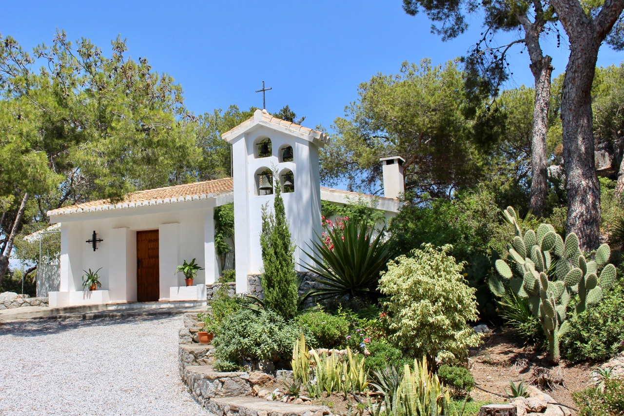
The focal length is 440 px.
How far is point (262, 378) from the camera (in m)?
5.387
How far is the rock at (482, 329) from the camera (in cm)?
668.4
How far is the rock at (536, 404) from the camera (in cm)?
423.8
